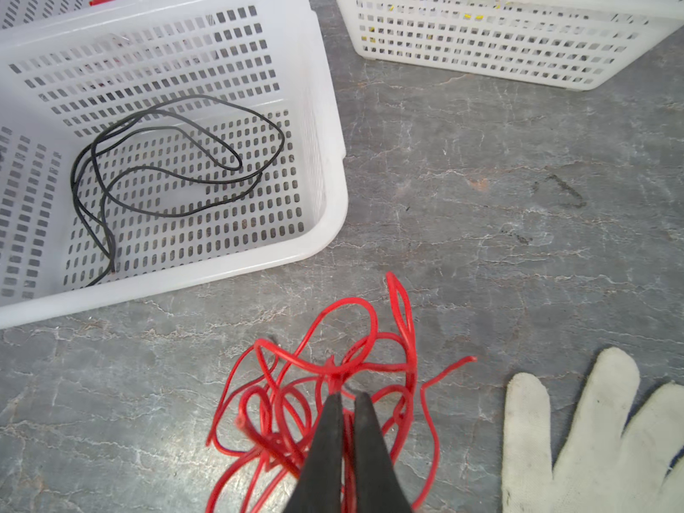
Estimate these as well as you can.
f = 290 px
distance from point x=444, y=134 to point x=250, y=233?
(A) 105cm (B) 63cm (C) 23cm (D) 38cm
C
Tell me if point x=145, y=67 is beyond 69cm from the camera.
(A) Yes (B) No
B
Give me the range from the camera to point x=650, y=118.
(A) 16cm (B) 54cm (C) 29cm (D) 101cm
C
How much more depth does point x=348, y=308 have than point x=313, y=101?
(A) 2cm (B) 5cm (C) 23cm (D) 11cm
B
